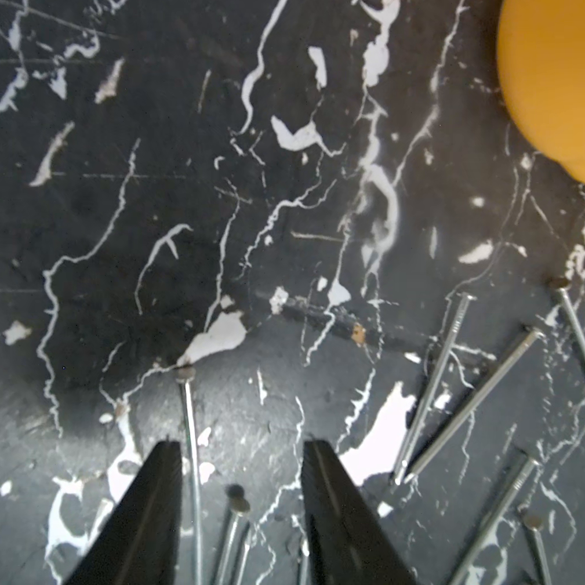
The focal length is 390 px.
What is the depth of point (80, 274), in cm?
10.6
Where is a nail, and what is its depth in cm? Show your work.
Position in the image: (464, 298)
Opposite edges: (394, 484), (466, 293)
Apparent size = √((466 − 394)² + (484 − 293)²) = 204 px
Actual size ≈ 7.1 cm
Depth = focal length × actual size ÷ apparent size = 390 × 7.1 ÷ 204 = 13.6 cm
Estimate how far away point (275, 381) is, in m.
0.126
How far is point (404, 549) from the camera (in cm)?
15.1
